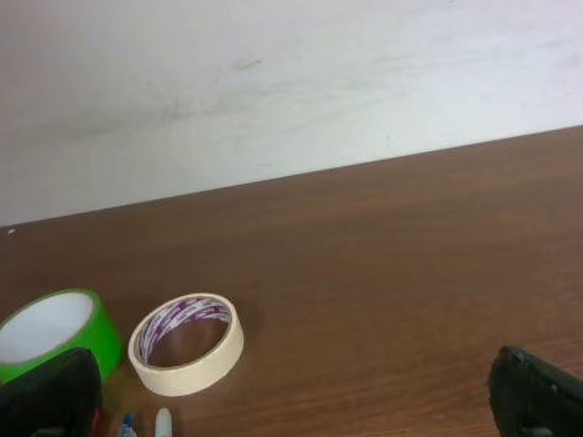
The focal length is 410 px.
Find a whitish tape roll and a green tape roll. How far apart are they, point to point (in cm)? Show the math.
Whitish tape roll: at (179, 380), depth ≈ 29.7 cm
Green tape roll: at (63, 322), depth ≈ 36.0 cm
Difference across the image ≈ 12.6 cm
Depth difference = 36.0 - 29.7 = 6.3 cm
Straight-line distance = √(difference across the image² + depth difference²) = √(12.6² + 6.3²) = 14.1 cm
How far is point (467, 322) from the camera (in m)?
0.318
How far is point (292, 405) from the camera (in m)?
0.282
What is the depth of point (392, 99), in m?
0.574
